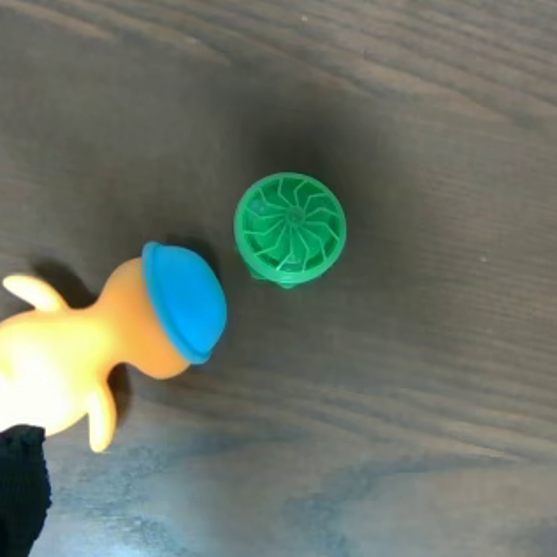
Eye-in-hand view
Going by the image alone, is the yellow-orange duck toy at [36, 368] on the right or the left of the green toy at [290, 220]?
Left.

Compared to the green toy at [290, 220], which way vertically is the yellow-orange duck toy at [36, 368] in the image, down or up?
Down.

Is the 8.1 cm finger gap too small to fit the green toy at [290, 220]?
No.

